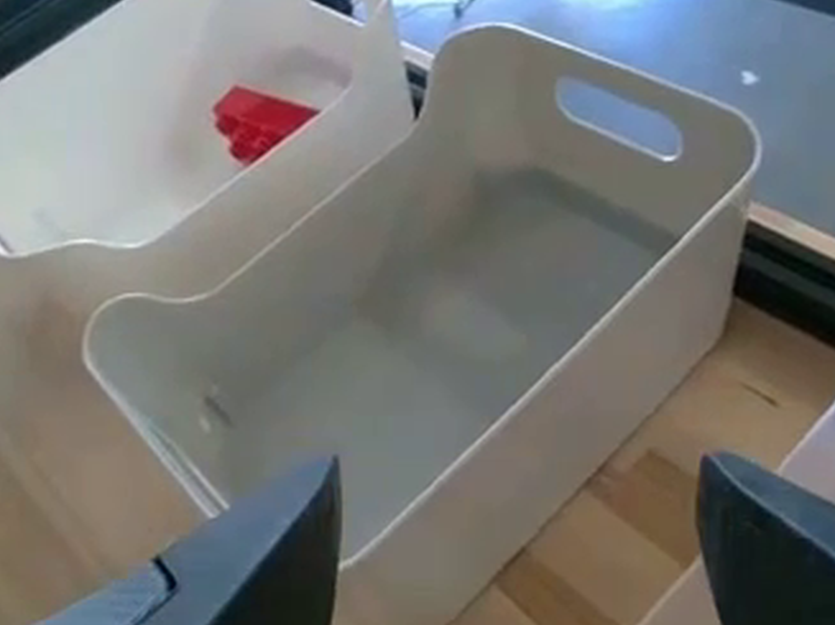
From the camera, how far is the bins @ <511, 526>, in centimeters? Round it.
25

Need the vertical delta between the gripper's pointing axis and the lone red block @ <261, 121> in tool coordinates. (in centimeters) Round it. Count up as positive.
+2

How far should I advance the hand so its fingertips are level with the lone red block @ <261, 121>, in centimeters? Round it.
31

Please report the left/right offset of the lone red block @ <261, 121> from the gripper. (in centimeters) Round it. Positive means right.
-10

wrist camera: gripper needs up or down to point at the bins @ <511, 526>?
down

